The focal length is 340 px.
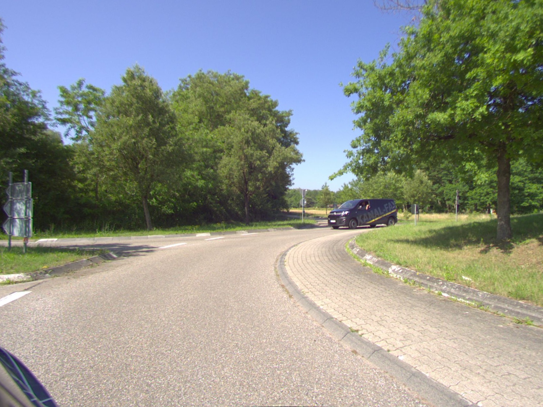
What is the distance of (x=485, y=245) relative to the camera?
8.21 meters

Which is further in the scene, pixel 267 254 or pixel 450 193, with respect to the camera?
pixel 450 193

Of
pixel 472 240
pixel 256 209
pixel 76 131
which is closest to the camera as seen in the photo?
pixel 472 240

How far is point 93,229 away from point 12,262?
14414 mm

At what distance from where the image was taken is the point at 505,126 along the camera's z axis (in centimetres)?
729

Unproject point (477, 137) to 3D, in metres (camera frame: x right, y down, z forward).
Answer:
(4.77, -1.49, 7.61)

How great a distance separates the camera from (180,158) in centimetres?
2030

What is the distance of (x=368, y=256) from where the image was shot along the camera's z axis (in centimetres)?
798

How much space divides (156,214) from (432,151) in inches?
815

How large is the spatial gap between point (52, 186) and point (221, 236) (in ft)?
33.9

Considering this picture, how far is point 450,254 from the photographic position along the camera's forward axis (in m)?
7.96

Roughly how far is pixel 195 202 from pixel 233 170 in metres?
9.02

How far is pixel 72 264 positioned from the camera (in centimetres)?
843

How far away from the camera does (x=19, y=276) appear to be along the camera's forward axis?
276 inches

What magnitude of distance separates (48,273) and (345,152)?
7.75 m

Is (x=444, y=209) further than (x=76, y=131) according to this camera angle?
Yes

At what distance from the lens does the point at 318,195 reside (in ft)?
204

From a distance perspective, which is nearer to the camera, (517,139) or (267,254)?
(517,139)

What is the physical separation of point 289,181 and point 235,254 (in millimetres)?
12469

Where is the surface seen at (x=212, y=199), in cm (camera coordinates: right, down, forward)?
(-453, -29, 2625)

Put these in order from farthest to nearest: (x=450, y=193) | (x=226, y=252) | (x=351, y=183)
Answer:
(x=450, y=193) > (x=351, y=183) > (x=226, y=252)

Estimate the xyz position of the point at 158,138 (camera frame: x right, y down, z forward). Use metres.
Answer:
(-5.97, -3.34, 18.29)

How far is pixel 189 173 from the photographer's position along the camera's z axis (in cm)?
2347
